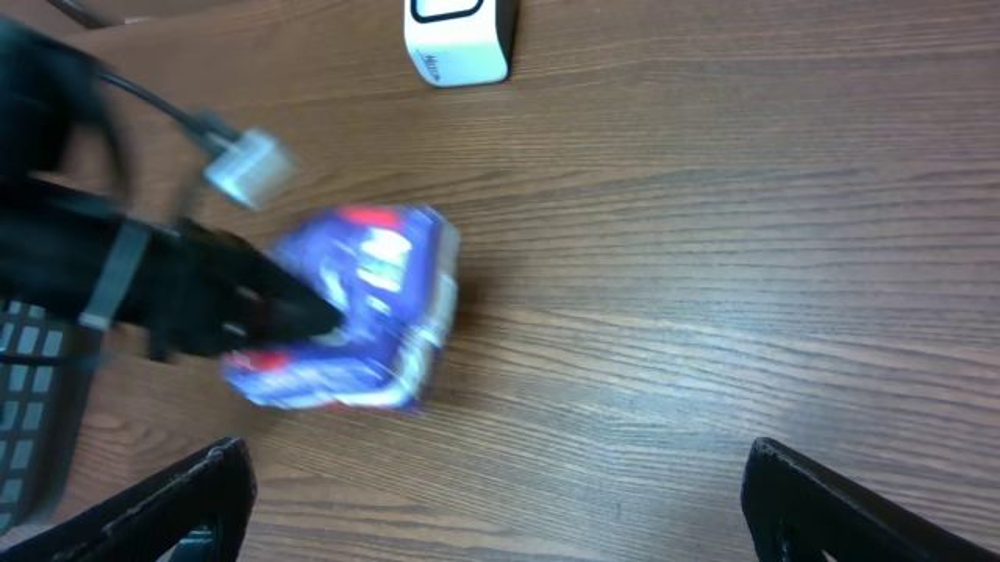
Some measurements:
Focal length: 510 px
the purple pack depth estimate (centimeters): 31.5
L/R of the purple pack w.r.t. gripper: left
